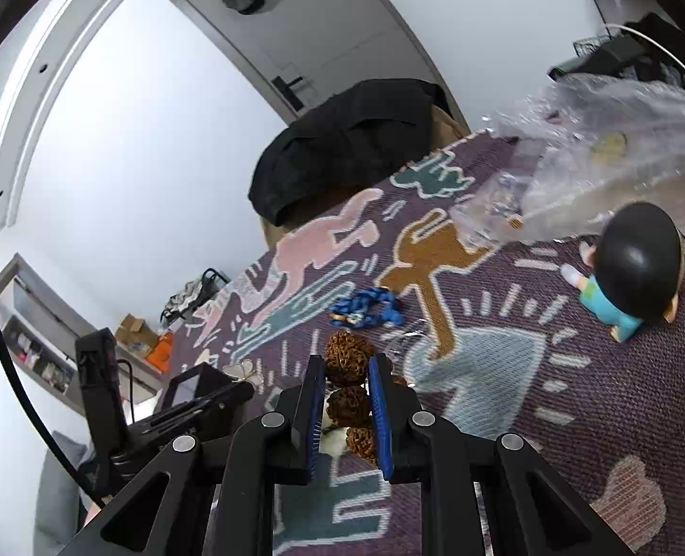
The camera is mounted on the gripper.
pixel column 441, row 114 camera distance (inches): 20.6
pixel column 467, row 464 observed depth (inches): 2.2
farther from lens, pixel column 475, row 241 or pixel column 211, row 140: pixel column 211, row 140
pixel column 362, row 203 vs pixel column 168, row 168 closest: pixel column 362, row 203
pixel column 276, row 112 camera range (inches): 55.4
